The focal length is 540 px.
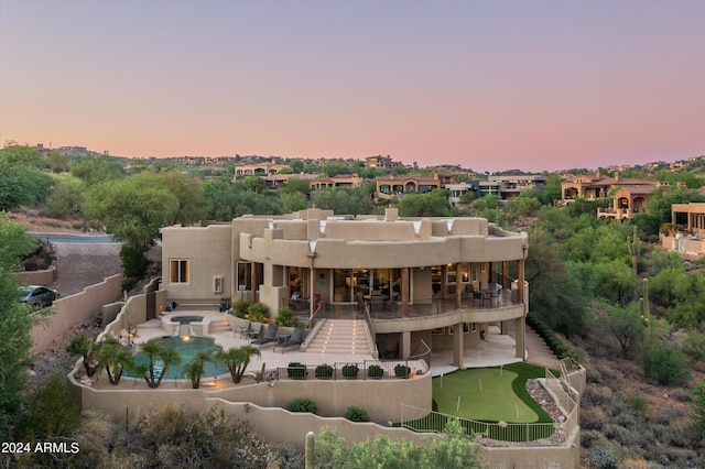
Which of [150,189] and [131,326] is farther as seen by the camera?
[150,189]

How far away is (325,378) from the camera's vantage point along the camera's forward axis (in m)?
19.4

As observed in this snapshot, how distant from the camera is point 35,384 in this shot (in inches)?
773

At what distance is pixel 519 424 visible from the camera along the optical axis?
1811cm

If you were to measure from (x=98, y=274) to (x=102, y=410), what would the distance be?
20121 mm

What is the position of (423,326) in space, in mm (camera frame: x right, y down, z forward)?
(3242, 4197, 24750)

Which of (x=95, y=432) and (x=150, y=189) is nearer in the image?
(x=95, y=432)

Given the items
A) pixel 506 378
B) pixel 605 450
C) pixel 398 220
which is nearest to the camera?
pixel 605 450

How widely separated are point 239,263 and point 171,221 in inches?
556

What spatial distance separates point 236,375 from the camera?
1922 centimetres

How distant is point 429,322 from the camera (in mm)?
24859

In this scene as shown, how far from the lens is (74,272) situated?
36062 millimetres

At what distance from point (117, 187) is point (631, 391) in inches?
1326

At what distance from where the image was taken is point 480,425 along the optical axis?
60.5ft

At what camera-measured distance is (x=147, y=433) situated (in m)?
16.8

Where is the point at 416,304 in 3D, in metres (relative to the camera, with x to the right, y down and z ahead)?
(3.28, 3.56, 27.62)

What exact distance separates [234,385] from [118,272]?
21.2 m

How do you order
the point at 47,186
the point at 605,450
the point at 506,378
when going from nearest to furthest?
the point at 605,450 → the point at 506,378 → the point at 47,186

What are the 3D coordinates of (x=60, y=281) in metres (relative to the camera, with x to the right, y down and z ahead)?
(-18.45, 2.95, 34.22)

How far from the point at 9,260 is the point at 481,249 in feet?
66.8

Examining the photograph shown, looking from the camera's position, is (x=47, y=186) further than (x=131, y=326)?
Yes

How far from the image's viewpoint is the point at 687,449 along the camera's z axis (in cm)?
2225

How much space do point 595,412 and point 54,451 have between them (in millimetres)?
20236
